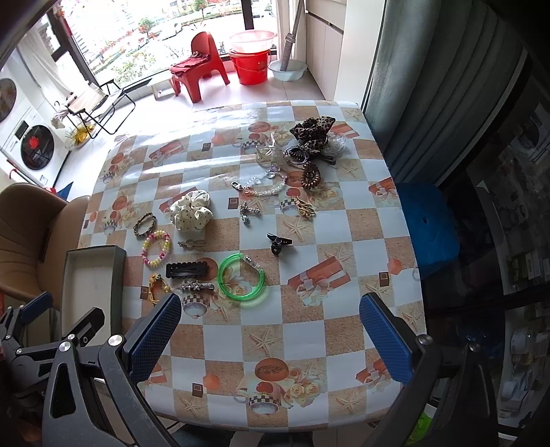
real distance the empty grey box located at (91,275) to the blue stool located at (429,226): 90.9 centimeters
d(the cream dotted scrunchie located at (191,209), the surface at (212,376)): 29.3 centimeters
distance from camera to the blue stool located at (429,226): 49.5 centimeters
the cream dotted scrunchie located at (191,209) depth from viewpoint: 35.4 centimeters
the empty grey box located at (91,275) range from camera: 36.1 centimeters
